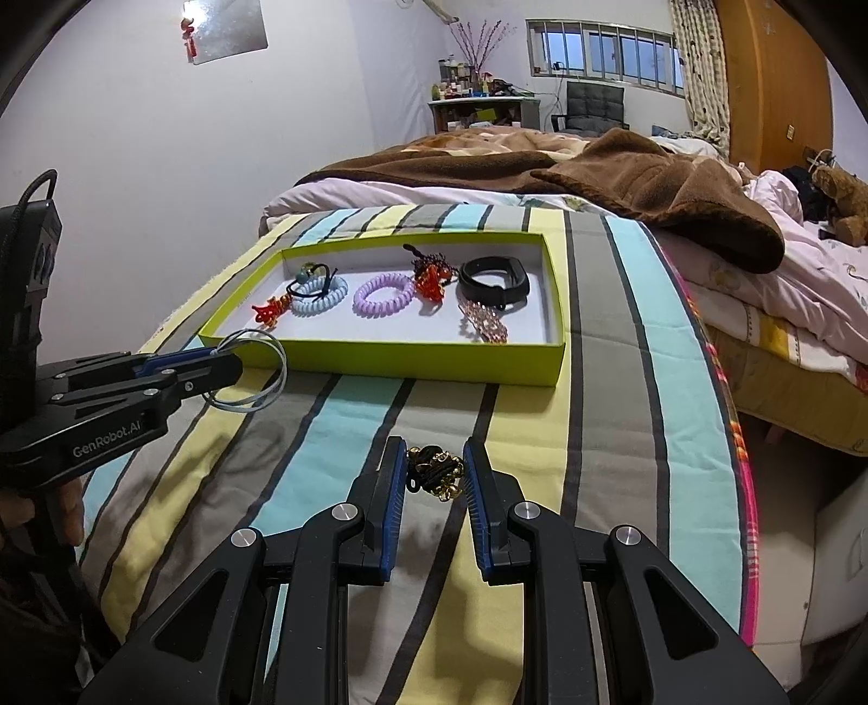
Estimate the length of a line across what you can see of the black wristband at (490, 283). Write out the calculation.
True size: about 5.5 cm
Edge pixels: (459, 283), (529, 283)
Size in the image = 529 - 459 = 70 px
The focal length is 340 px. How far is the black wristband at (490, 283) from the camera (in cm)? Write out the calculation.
Distance = focal length * true size / size in the image = 340 * 5.5 / 70 = 26.7 cm
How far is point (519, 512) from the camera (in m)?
0.075
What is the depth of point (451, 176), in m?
0.709
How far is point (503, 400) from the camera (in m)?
0.192
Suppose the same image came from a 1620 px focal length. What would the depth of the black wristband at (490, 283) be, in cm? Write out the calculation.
Distance = focal length * true size / size in the image = 1620 * 5.5 / 70 = 127.3 cm
